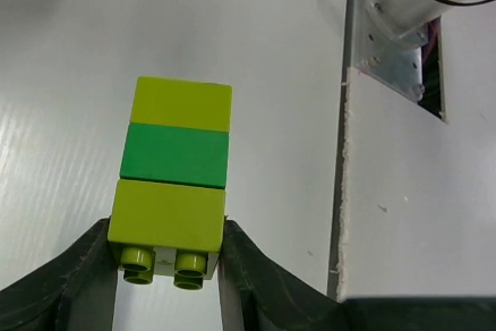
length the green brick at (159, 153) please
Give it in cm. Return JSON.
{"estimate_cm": 3.1}

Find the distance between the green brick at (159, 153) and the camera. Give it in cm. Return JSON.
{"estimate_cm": 13.4}

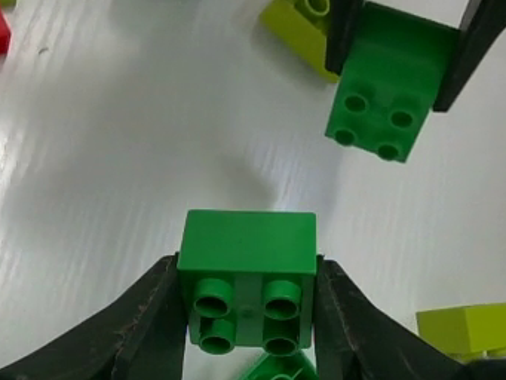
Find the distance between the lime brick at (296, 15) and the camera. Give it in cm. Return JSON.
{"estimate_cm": 25.2}

